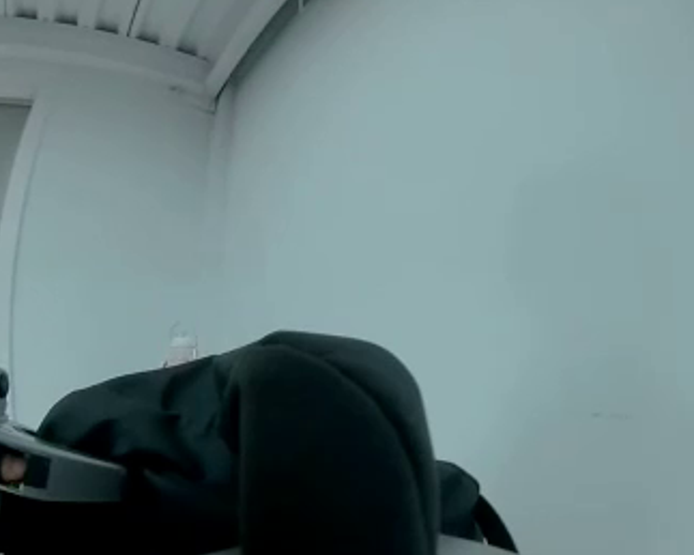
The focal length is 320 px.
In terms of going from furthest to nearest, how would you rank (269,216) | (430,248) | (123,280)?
(123,280) → (269,216) → (430,248)

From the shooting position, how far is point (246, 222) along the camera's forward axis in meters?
1.388

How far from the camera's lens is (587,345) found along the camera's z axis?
40.5cm

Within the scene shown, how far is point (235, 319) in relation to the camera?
1335 millimetres

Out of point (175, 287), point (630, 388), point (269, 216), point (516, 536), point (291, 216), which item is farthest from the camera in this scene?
point (175, 287)

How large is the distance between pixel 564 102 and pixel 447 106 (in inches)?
10.19

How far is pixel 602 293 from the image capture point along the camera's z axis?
40.6cm

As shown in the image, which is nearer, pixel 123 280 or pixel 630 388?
pixel 630 388

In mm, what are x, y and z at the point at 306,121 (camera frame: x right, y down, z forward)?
(-147, -565, 1168)

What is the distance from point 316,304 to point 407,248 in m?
0.335

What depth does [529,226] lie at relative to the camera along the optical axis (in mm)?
518

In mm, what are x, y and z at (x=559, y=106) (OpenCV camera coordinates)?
(367, -325, 509)

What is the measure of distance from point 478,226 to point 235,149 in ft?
4.807

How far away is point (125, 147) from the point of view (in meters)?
1.538

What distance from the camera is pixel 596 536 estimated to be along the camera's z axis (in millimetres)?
300

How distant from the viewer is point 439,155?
695mm

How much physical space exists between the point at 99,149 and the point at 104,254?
56.6 cm

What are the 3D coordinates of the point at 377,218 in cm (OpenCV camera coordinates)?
(7.2, -14.6, 80.6)

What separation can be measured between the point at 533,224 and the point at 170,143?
1861 mm

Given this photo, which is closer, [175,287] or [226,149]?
[175,287]

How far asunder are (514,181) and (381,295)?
0.368m

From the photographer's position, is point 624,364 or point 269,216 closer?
point 624,364

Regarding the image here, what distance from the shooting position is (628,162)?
0.409 m
